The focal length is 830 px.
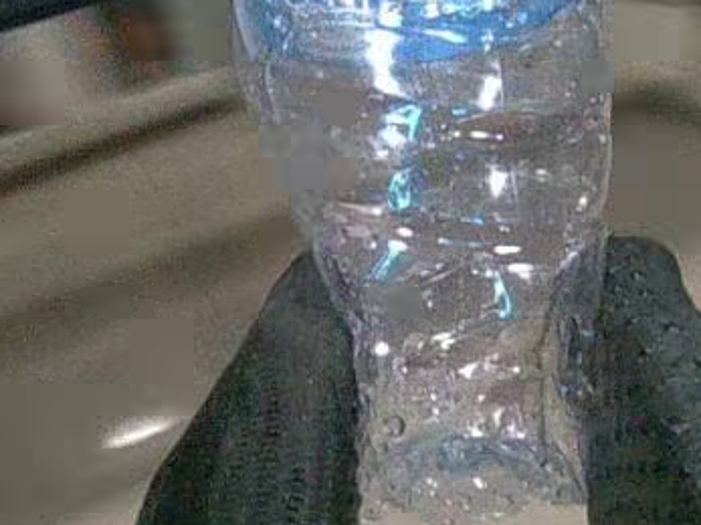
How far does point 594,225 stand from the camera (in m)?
0.086

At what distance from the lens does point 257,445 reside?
0.069m

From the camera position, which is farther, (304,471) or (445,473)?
(445,473)

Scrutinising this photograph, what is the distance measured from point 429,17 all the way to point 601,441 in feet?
0.149

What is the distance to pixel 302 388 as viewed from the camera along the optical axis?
7.5 centimetres

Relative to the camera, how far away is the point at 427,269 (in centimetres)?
8.6

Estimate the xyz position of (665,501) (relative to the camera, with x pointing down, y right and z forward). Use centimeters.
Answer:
(1.9, 2.4, 6.3)

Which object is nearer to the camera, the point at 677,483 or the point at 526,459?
the point at 677,483

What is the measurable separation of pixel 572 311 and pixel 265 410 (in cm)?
3.3

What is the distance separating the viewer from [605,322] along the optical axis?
8.0cm

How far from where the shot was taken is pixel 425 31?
0.084 metres

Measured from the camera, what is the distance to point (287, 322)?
0.272 ft

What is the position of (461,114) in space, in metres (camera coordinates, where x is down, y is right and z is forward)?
(-0.016, 0.012, 0.085)

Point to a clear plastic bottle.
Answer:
(419, 142)

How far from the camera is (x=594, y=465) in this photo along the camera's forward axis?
7.8cm

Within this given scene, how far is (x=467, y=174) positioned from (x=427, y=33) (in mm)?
15
